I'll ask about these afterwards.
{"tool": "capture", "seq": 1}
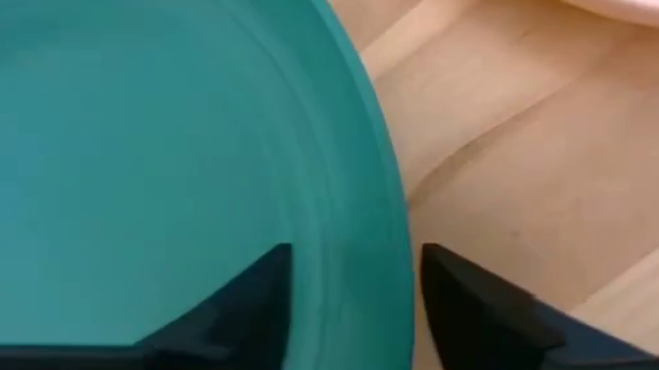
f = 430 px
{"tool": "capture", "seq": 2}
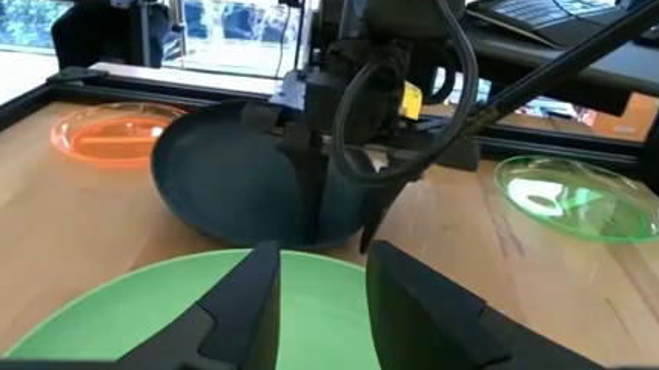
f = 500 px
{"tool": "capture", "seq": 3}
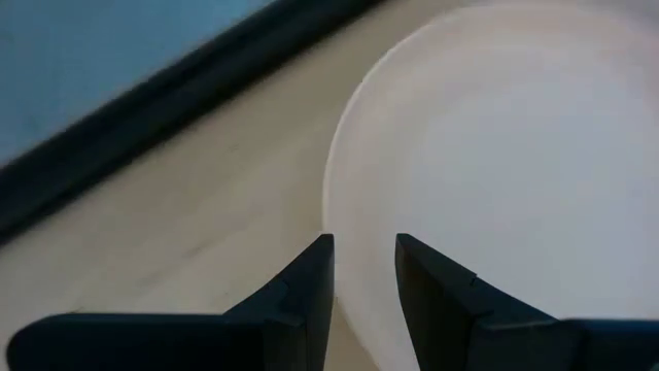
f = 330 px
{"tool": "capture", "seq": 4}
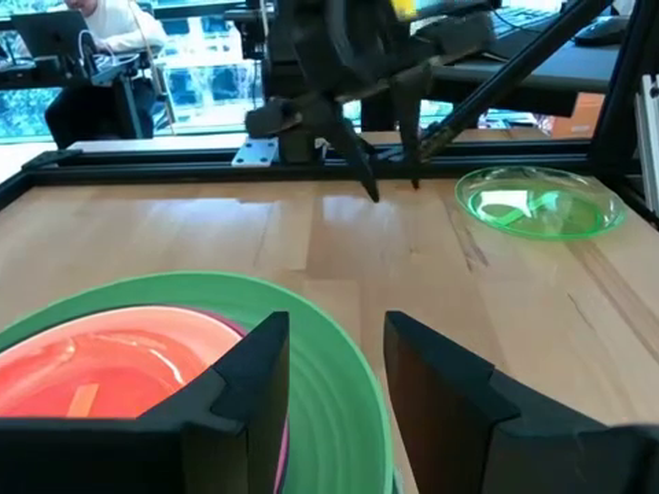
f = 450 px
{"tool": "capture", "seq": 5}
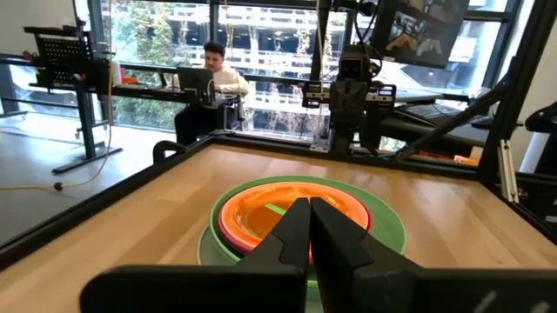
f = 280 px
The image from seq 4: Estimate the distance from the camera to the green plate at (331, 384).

24.6 centimeters

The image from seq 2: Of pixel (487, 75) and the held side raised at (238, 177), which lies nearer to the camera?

the held side raised at (238, 177)

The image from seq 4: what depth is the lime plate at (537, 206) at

48.2 centimeters

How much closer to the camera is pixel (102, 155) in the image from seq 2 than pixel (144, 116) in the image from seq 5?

293.6 centimeters

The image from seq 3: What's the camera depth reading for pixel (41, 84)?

17.2 centimeters

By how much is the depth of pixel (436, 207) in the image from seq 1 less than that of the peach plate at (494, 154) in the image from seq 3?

2.7 centimeters

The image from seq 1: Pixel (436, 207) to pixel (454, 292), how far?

4.5 centimeters

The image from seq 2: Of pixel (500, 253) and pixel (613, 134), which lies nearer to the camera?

pixel (500, 253)

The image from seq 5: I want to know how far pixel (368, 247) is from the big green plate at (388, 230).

35.3 centimeters

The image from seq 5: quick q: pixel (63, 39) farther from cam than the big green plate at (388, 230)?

yes

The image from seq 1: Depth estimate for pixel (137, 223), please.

13.6 centimeters

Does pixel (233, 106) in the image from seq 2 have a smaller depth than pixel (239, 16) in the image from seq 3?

no

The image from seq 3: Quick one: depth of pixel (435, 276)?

7.5 centimeters

